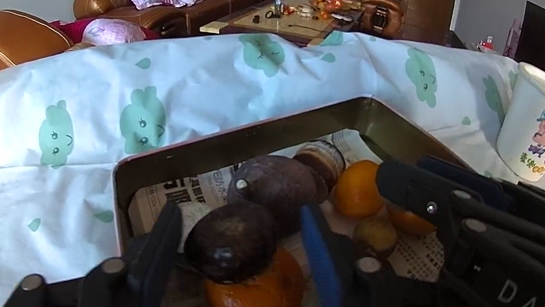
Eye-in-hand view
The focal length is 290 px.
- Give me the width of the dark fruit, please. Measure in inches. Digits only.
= 1.4
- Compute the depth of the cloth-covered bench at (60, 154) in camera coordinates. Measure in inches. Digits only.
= 9.1
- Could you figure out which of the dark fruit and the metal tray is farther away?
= metal tray
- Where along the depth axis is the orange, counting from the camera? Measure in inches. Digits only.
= 4.2
